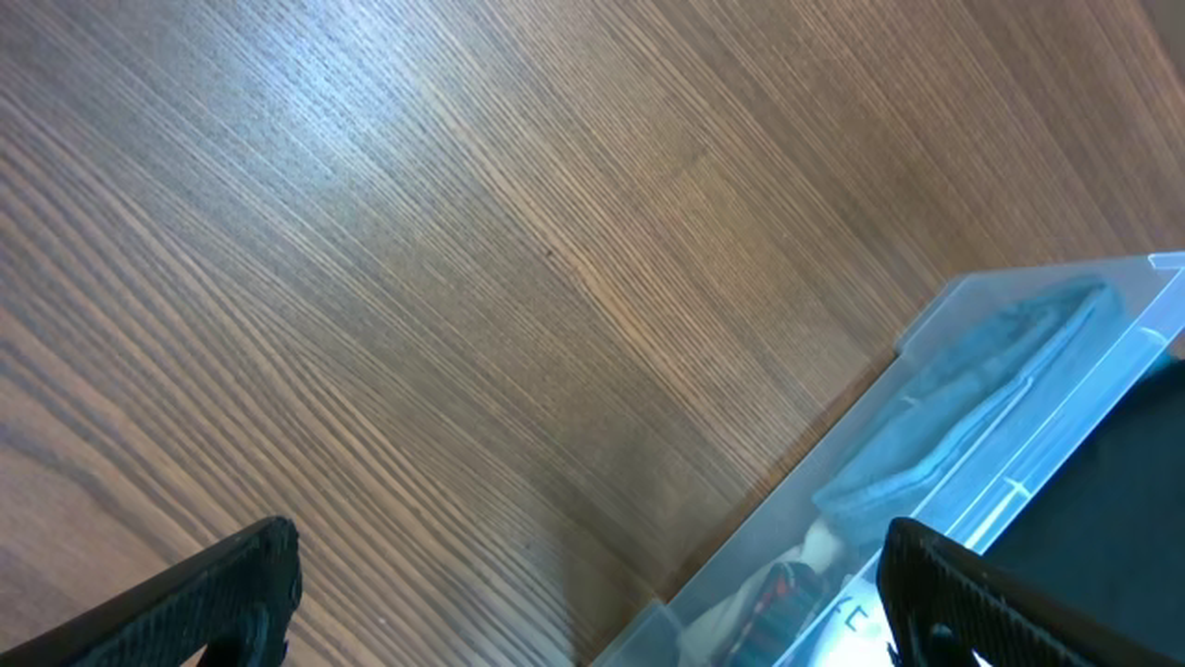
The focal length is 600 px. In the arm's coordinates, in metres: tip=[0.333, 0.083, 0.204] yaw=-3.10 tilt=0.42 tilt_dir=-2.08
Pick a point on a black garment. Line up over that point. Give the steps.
Black garment: pixel (1093, 545)
Spot straight below the gripper: (496, 359)
Gap right in the picture ≈ 0.249 m
Gap up in the picture ≈ -0.073 m
Picture right, in the arm's axes = (cos(yaw), sin(yaw)) = (cos(-3.10), sin(-3.10)) = (-0.999, -0.042)
Picture up, in the arm's axes = (-sin(yaw), cos(yaw)) = (0.042, -0.999)
Move = gap right * picture right + gap up * picture up = 0.249 * (-0.999, -0.042) + (-0.073) * (0.042, -0.999) = (-0.252, 0.062) m
Goal = tip + move = (0.333, 0.083) + (-0.252, 0.062) = (0.081, 0.145) m
Length of the move = sqrt((-0.252)^2 + 0.062^2) = 0.260 m
Lined up before moving (within 0.02 m)? 0.260 >= 0.02, so no
